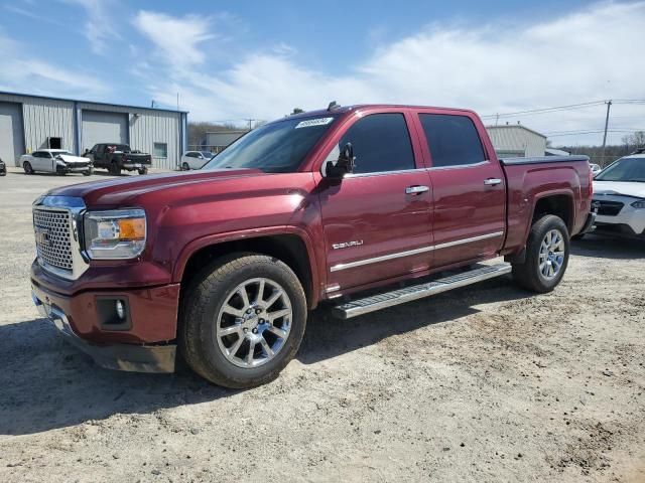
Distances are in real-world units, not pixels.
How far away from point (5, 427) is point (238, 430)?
137 centimetres

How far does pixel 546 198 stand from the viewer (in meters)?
6.04

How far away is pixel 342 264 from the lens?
12.9 ft

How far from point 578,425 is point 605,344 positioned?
62.5 inches

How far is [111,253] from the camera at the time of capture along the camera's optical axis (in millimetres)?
3117

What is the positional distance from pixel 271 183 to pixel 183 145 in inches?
1810

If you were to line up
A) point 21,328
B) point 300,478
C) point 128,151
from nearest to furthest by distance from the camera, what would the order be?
1. point 300,478
2. point 21,328
3. point 128,151

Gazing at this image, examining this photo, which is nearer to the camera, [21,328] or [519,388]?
[519,388]

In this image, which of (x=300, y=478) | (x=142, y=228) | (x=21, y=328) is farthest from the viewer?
(x=21, y=328)

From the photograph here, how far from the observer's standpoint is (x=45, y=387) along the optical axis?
354cm

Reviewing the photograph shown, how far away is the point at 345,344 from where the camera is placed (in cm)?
438

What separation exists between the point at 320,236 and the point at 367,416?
129 centimetres

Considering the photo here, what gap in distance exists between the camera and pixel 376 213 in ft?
13.4

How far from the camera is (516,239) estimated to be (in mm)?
5504

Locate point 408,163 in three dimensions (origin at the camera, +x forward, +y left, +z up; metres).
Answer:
(4.46, -0.75, 0.68)

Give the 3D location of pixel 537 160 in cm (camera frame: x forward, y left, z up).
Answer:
(565, -236, 89)

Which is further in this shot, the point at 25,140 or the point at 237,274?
the point at 25,140

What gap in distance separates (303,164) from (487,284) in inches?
139

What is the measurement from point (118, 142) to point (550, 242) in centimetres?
4317

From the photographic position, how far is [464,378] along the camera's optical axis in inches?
147

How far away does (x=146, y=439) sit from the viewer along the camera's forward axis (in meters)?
2.95

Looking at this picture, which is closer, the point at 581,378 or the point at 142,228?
the point at 142,228

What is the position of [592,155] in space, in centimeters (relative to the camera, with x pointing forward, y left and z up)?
(5416, -2834, 906)
